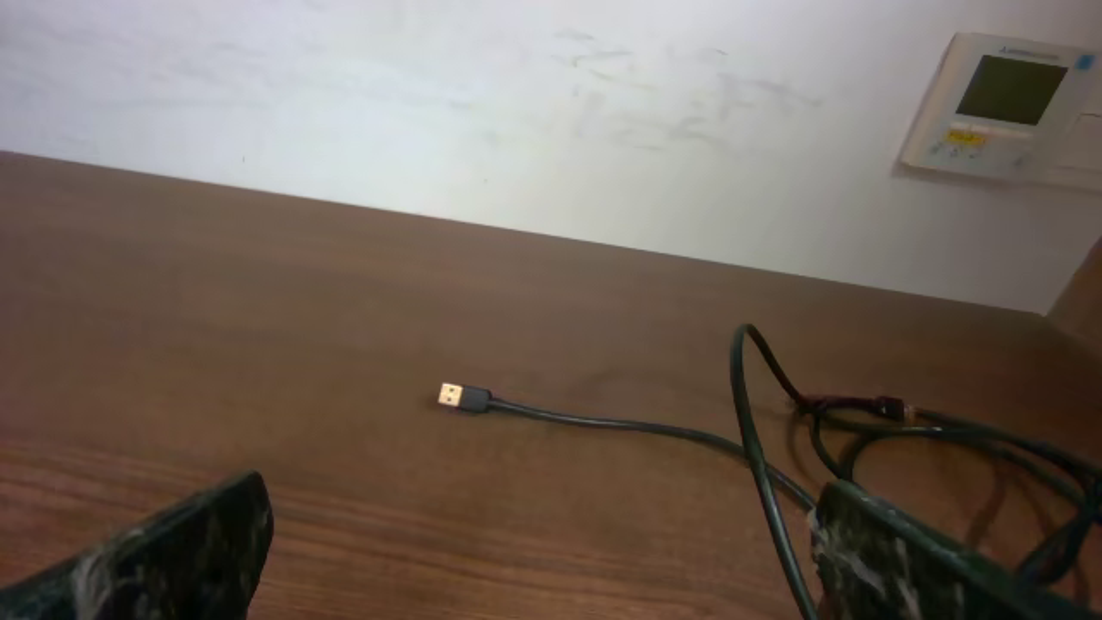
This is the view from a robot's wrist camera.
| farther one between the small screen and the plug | The small screen |
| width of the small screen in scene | 0.076 m |
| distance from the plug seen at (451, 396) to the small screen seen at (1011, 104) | 0.580 m |
